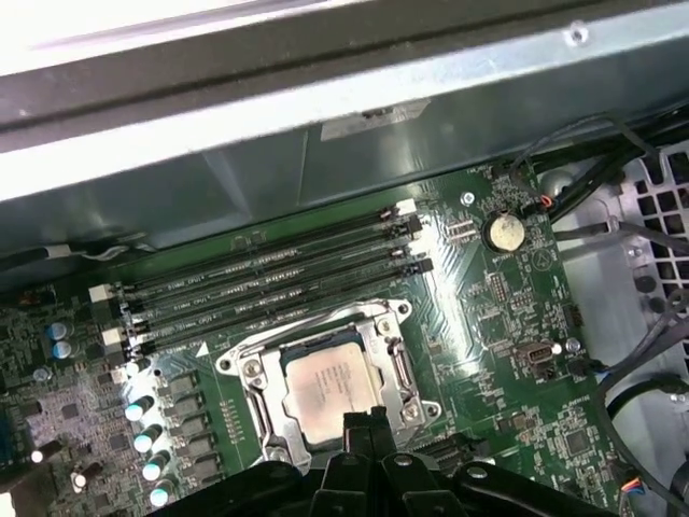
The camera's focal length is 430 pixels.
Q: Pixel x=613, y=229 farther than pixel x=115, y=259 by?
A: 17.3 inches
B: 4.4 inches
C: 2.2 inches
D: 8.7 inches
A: C: 2.2 inches
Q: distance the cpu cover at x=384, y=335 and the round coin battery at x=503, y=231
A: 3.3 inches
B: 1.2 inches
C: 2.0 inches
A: A: 3.3 inches
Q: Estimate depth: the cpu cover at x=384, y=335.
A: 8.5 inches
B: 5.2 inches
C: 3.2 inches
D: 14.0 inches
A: A: 8.5 inches
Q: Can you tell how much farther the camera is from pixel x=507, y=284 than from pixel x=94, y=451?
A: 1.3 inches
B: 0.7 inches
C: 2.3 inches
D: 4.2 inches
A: A: 1.3 inches
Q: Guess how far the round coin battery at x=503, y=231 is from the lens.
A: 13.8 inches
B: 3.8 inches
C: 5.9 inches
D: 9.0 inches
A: D: 9.0 inches
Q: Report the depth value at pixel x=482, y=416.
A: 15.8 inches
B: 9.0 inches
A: B: 9.0 inches
